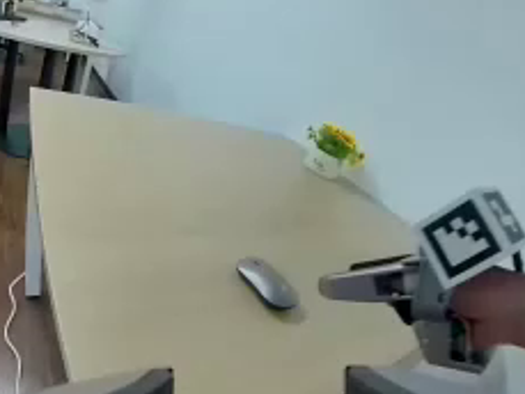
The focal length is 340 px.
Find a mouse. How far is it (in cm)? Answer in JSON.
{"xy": [255, 271], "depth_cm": 48.9}
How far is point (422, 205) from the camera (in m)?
1.035
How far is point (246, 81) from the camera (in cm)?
172.9
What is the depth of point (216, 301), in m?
0.439
